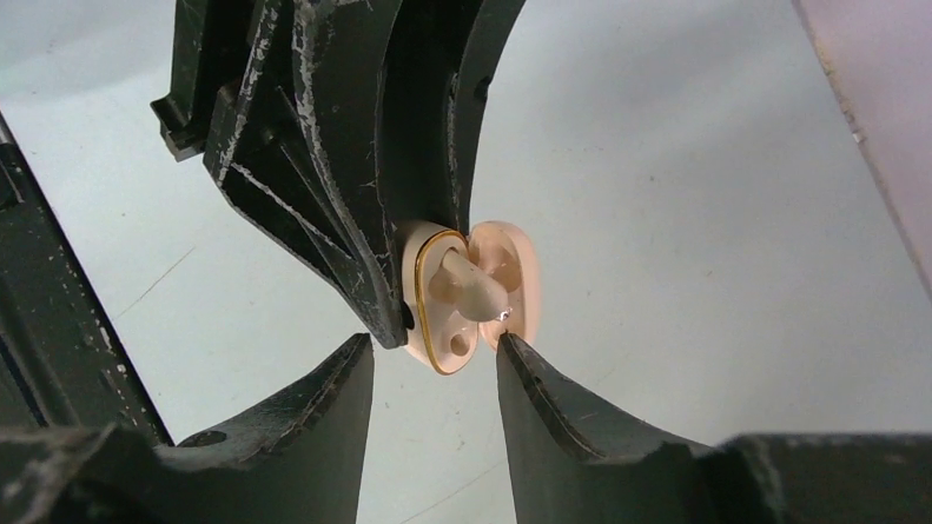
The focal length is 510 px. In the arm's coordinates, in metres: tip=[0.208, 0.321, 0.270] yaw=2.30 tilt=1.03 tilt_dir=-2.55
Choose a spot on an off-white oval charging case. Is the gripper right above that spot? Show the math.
Off-white oval charging case: at (471, 279)
Where the gripper would land: (425, 343)
Gap right in the image ≈ 0.011 m
Gap up in the image ≈ 0.018 m
Image right, in the arm's axes = (cos(yaw), sin(yaw)) = (cos(2.30), sin(2.30)) = (-0.666, 0.746)
Image up, in the arm's axes = (-sin(yaw), cos(yaw)) = (-0.746, -0.666)
Move = gap right * image right + gap up * image up = 0.011 * (-0.666, 0.746) + 0.018 * (-0.746, -0.666) = (-0.021, -0.004) m
Target = tip + move = (0.208, 0.321) + (-0.021, -0.004) = (0.187, 0.317) m
Distance to move = sqrt((-0.021)^2 + (-0.004)^2) = 0.021 m
Lined up (within 0.02 m)? 0.021 >= 0.02, so no
